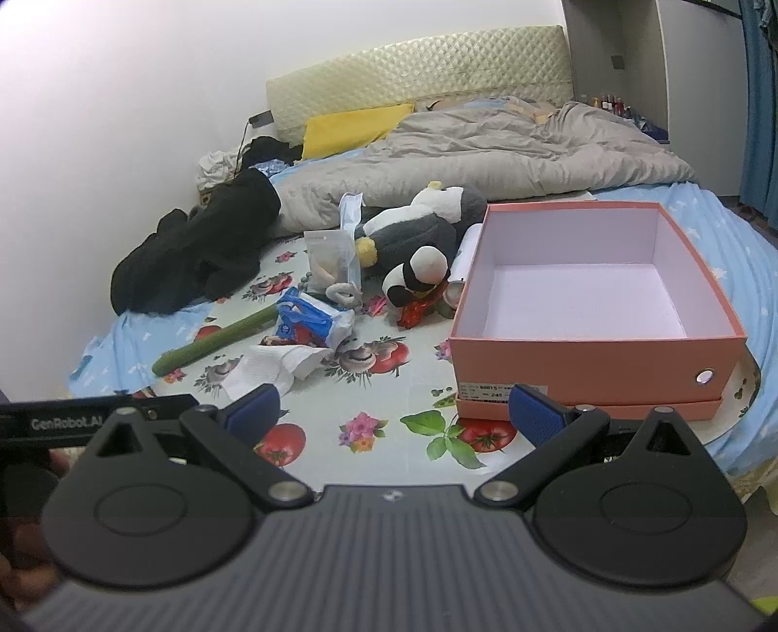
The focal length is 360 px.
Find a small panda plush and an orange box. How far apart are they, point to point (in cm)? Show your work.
Small panda plush: at (412, 279), depth ≈ 54.8 cm
Orange box: at (595, 304), depth ≈ 49.3 cm
Difference across the image ≈ 28.3 cm
Depth difference = 54.8 - 49.3 = 5.5 cm
Total distance = sqrt(difference across the image^2 + depth difference^2) = sqrt(28.3^2 + 5.5^2) = 28.8 cm
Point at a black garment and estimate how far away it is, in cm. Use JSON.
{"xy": [206, 253], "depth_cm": 77.0}
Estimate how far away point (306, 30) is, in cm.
171.2
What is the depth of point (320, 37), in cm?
173.8
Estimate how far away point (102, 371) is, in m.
0.655
